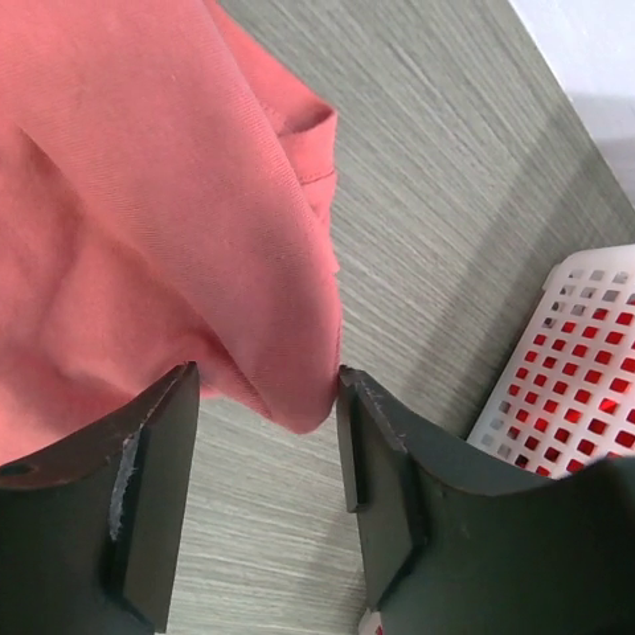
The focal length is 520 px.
gripper advance to level with the cloth at (95, 181) (cm): 3.4
sideways offset of the cloth at (95, 181) from fingertips (cm): left 4.6
